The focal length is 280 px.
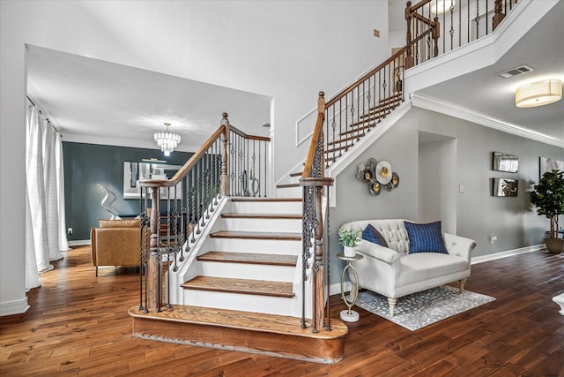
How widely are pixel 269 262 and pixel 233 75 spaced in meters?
2.87

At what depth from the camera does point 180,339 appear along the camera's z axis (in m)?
2.27

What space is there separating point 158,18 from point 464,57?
13.2 feet

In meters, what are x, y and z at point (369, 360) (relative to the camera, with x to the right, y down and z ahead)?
(0.64, 1.26, 2.05)

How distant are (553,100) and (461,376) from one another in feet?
12.2

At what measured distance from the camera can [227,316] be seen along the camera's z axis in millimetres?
2299

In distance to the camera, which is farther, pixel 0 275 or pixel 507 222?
pixel 507 222

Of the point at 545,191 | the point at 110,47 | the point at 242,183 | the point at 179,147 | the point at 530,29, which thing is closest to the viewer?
the point at 530,29

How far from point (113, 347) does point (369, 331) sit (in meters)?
2.14

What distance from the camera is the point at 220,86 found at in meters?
4.05

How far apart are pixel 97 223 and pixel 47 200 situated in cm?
201

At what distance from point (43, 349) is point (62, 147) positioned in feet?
19.8

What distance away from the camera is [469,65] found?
3574mm

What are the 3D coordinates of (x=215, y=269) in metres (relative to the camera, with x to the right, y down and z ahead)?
(-0.66, 0.80, 2.76)

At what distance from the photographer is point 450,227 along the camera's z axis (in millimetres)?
5012

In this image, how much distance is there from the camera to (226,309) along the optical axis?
243cm

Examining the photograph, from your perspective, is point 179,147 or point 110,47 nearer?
point 110,47

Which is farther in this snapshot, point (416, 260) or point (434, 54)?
point (434, 54)

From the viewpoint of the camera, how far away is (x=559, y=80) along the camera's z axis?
3607mm

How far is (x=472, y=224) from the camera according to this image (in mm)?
5172

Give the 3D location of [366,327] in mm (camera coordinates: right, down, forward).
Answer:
(774, 1280, 2568)

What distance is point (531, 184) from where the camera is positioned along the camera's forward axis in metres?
6.39

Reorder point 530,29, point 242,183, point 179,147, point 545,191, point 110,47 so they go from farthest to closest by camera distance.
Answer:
point 179,147
point 545,191
point 242,183
point 110,47
point 530,29
